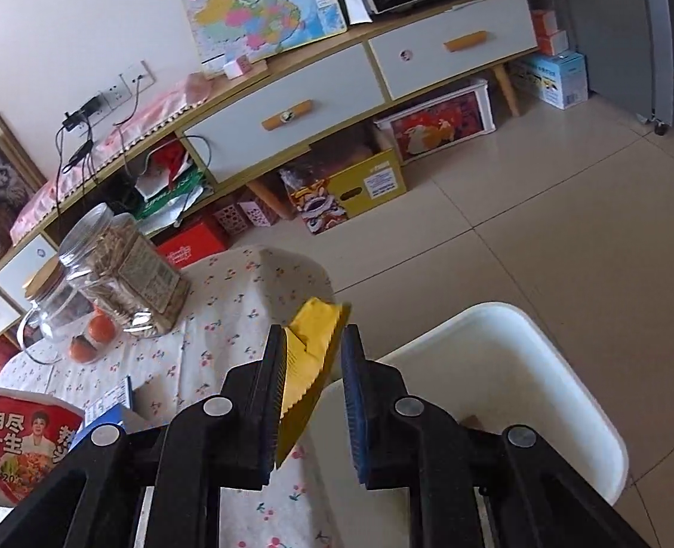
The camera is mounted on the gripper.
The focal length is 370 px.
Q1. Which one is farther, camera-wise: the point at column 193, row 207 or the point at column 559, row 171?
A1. The point at column 193, row 207

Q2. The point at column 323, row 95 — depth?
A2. 0.782 m

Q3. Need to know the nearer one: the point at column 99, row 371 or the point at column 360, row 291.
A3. The point at column 99, row 371

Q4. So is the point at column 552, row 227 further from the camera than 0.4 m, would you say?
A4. Yes

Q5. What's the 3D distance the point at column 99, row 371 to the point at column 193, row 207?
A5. 0.571 m

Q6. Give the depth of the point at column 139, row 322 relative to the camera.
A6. 0.380 m

